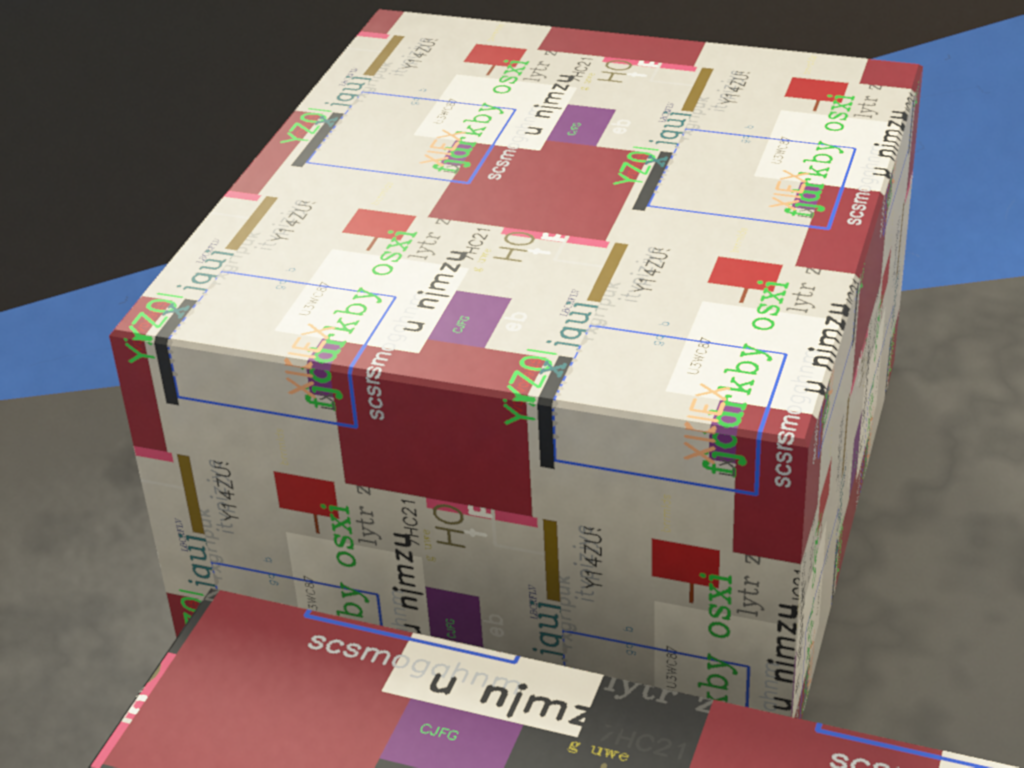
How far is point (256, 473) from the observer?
0.965 feet

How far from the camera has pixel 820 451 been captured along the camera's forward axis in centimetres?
27.2

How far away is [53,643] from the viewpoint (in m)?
0.331

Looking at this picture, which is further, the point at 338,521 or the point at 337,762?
the point at 338,521

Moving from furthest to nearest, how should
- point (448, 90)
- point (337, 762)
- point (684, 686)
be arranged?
point (448, 90), point (684, 686), point (337, 762)

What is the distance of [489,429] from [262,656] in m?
0.047

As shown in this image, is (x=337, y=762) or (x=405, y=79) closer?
(x=337, y=762)

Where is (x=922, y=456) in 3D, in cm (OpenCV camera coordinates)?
(8.1, 1.4, 36.1)

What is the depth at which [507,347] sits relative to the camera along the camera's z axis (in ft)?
0.909

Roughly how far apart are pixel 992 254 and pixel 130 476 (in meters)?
0.198

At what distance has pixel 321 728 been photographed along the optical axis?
252mm

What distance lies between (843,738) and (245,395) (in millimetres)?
105

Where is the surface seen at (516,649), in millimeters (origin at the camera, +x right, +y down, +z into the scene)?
(1, 43, 300)

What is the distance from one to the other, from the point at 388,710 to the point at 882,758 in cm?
6.7

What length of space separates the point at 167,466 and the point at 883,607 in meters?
0.129

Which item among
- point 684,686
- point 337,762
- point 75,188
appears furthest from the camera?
point 75,188

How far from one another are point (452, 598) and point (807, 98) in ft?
0.373

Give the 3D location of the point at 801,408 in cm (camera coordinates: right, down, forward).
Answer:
(4.1, 0.4, 26.2)

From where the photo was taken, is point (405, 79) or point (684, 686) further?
point (405, 79)

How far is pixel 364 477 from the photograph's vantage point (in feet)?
0.941

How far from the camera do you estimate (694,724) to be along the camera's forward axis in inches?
9.83

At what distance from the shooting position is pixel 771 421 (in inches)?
10.23

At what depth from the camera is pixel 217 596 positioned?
0.274 meters
